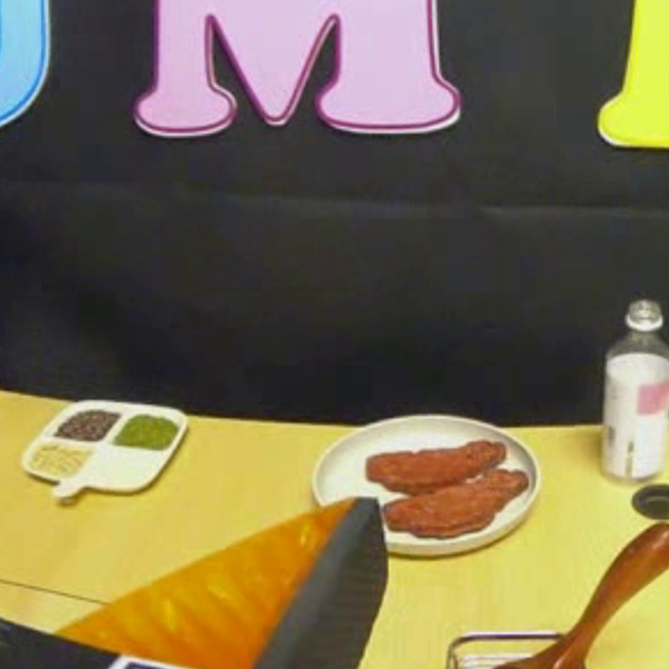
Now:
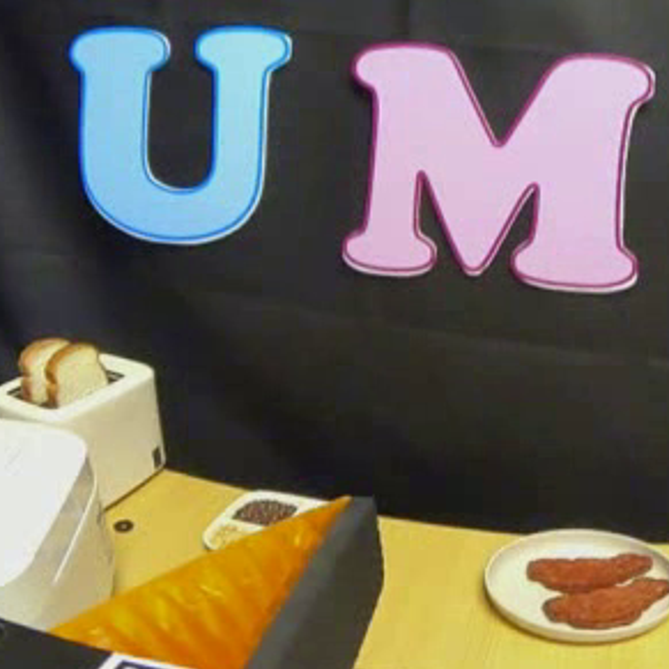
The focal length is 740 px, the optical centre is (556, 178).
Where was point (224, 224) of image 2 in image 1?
[14, 104]
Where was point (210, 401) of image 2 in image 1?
[26, 306]
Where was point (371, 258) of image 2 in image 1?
[165, 119]
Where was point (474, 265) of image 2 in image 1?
[277, 114]
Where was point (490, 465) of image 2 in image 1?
[315, 345]
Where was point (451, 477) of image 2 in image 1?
[274, 362]
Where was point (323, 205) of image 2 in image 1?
[112, 68]
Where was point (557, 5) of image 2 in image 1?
out of view
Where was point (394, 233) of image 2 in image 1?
[187, 87]
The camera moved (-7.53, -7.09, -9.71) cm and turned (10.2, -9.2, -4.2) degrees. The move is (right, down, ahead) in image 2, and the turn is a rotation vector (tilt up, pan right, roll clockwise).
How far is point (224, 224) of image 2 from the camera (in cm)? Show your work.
Same point in image 1: (14, 104)
Lens distortion: too large to triangulate
Depth ≈ 85.9 cm
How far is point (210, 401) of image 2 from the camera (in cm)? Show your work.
Same point in image 1: (26, 306)
Lens distortion: too large to triangulate
Depth ≈ 86.9 cm
